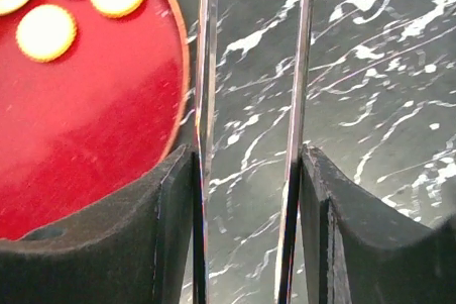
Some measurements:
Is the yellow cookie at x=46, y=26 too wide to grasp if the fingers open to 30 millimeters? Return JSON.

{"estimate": true}

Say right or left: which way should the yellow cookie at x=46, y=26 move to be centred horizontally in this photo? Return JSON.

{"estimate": "right"}

